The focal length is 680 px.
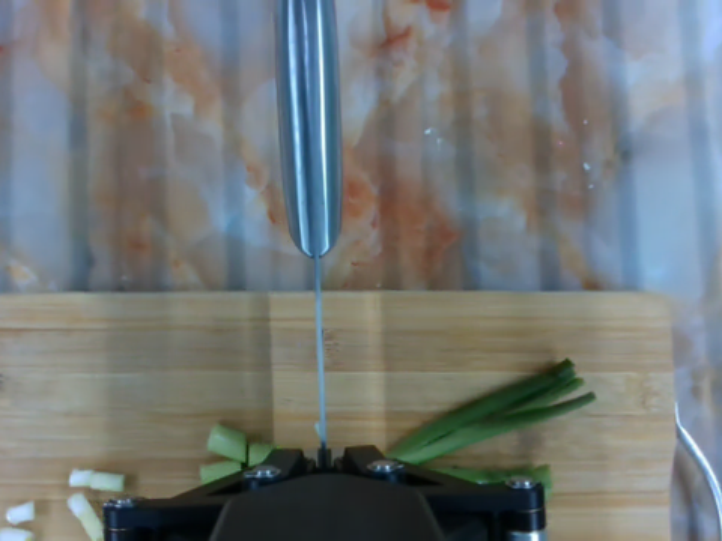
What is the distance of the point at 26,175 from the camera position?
35.2cm

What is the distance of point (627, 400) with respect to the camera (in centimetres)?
33.1

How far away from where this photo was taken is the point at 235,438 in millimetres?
318

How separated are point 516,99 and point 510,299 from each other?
0.108m

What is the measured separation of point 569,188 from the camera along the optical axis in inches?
14.10

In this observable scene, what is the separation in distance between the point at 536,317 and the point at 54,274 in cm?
24.5

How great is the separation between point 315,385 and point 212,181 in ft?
0.393

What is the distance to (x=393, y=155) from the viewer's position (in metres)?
0.358

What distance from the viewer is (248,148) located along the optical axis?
14.04 inches

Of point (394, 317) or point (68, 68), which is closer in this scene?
point (394, 317)

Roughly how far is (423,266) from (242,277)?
9.3 cm

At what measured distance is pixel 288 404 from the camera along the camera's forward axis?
1.071 feet

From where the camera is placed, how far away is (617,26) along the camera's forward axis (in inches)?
14.50

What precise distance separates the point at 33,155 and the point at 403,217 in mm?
197

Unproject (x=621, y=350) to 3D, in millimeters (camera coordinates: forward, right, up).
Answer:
(333, 125, -39)

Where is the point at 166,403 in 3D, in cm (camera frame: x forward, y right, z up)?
(32.5, -9.4, -6.5)

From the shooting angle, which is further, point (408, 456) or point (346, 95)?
point (346, 95)

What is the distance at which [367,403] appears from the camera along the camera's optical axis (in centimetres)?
32.7

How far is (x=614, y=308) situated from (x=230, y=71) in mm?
230

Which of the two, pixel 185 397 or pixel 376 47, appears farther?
pixel 376 47

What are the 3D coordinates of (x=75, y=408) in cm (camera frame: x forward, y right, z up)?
(32.3, -13.8, -6.7)
